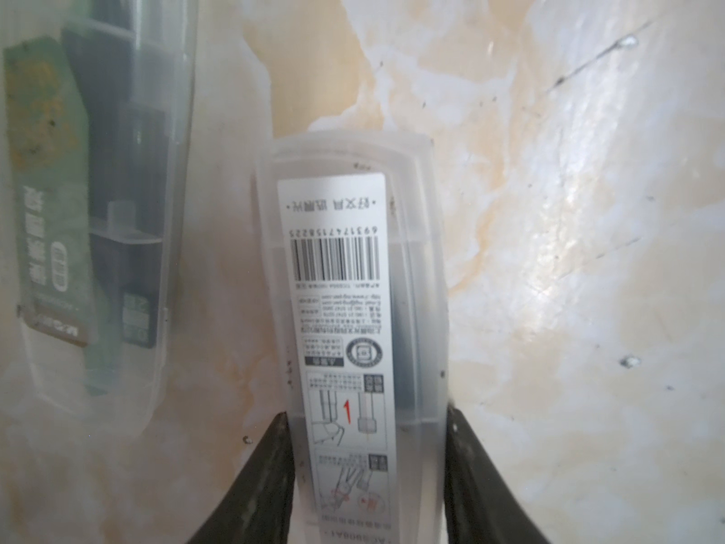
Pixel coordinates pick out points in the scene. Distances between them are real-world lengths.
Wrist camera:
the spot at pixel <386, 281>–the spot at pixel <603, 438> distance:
8.3 centimeters
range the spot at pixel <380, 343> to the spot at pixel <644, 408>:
8.0 centimeters
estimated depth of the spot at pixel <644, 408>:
8.8 centimeters
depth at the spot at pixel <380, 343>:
7.4 centimeters
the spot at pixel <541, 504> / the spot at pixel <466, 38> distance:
13.2 centimeters
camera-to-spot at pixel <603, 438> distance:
9.3 centimeters
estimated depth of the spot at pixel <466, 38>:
7.0 centimeters
